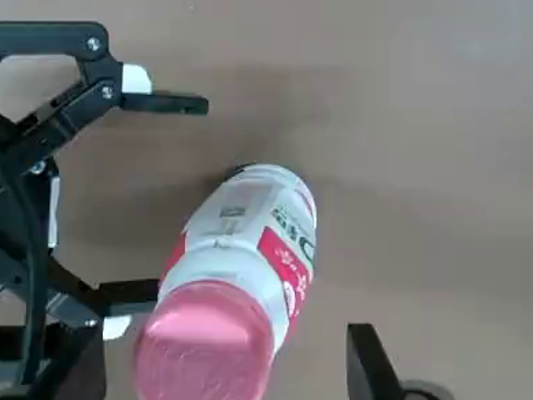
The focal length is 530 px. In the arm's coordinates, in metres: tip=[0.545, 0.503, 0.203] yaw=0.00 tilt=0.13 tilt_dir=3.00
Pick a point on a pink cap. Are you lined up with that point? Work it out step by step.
Pink cap: pixel (200, 358)
Going straight down, the gripper lands at: (229, 337)
Gap right in the image ≈ -0.006 m
Gap up in the image ≈ -0.001 m
Image right, in the arm's axes = (cos(yaw), sin(yaw)) = (cos(0.00), sin(0.00)) = (1.000, 0.000)
Image up, in the arm's axes = (-sin(yaw), cos(yaw)) = (0.000, 1.000)
Move = gap right × image right + gap up × image up = -0.006 × (1.000, 0.000) + (-0.001) × (0.000, 1.000) = (-0.006, -0.001) m
Goal = tip + move = (0.545, 0.503) + (-0.006, -0.001) = (0.539, 0.502) m
Length of the move = √((-0.006)² + (-0.001)²) = 0.006 m
Lined up (within 0.02 m)? 0.006 < 0.02, so yes
